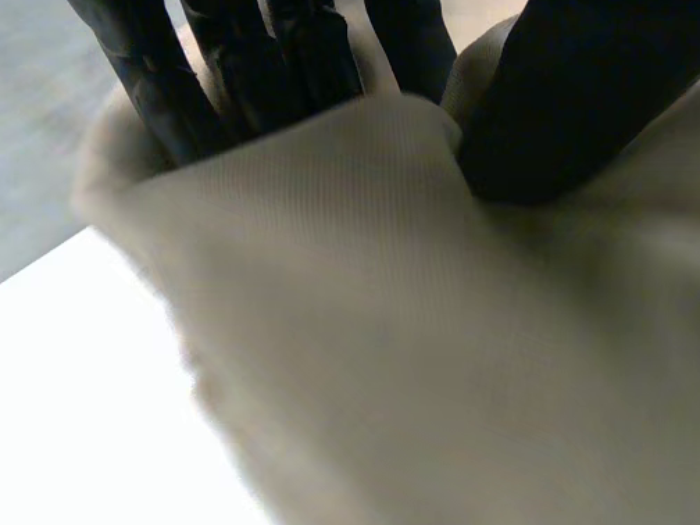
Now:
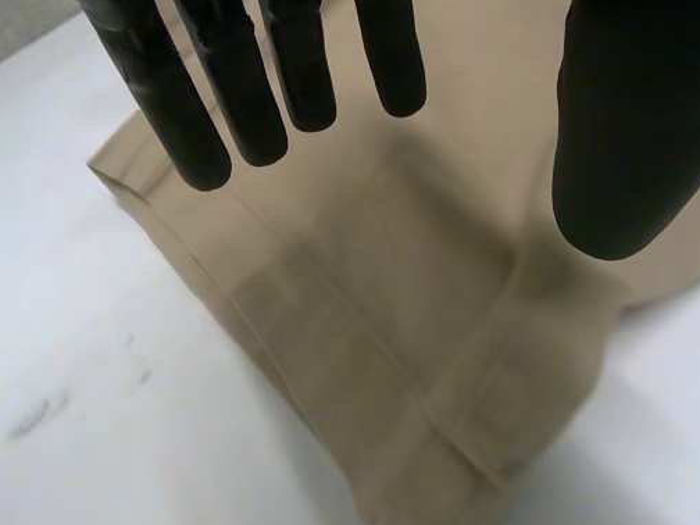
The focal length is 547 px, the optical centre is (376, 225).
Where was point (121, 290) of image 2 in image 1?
out of view
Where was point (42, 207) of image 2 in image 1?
out of view
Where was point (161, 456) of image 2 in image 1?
out of view
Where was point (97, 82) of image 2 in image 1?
out of view
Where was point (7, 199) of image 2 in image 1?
out of view
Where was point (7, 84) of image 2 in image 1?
out of view
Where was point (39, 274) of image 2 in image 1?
out of view
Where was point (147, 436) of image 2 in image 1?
out of view
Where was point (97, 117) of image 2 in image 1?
out of view
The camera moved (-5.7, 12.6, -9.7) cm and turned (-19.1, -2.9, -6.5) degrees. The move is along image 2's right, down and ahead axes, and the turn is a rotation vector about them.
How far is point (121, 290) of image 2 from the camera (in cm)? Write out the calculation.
Same point in image 1: out of view, so can't triangulate
Depth ≈ 25.6 cm
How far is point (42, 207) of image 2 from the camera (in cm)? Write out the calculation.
Same point in image 1: out of view, so can't triangulate
Depth ≈ 33.7 cm
